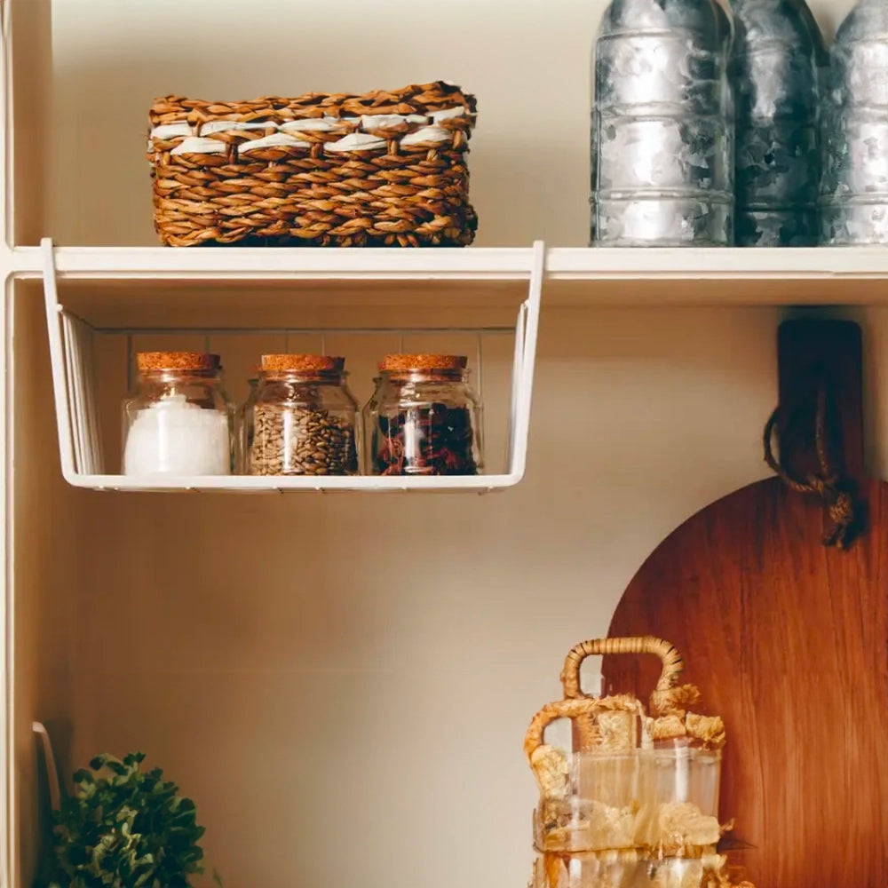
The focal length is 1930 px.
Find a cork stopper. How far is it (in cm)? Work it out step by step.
Pixel: (424, 362)
Edge pixels: (379, 365), (467, 361)
Size in pixels = sqrt((467 - 379)**2 + (365 - 361)**2) = 88 px
True size ~ 6.8 cm
Depth = focal length * true size / size in pixels = 1930 * 6.8 / 88 = 149.1 cm
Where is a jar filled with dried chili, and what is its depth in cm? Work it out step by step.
Pixel: (424, 418)
Edge pixels: (423, 474), (424, 354)
Size in pixels = sqrt((424 - 423)**2 + (474 - 354)**2) = 120 px
True size ~ 9.3 cm
Depth = focal length * true size / size in pixels = 1930 * 9.3 / 120 = 149.6 cm
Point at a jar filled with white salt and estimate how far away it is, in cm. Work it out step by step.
Pixel: (178, 416)
Edge pixels: (177, 474), (179, 352)
Size in pixels = sqrt((179 - 177)**2 + (474 - 352)**2) = 122 px
True size ~ 9.5 cm
Depth = focal length * true size / size in pixels = 1930 * 9.5 / 122 = 150.3 cm
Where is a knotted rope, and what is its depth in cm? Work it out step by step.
Pixel: (819, 480)
Edge pixels: (778, 408), (849, 544)
Size in pixels = sqrt((849 - 778)**2 + (544 - 408)**2) = 153 px
True size ~ 13.6 cm
Depth = focal length * true size / size in pixels = 1930 * 13.6 / 153 = 171.6 cm
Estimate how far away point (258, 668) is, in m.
1.760
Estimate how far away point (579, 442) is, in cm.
176.6
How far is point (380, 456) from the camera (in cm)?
151.6
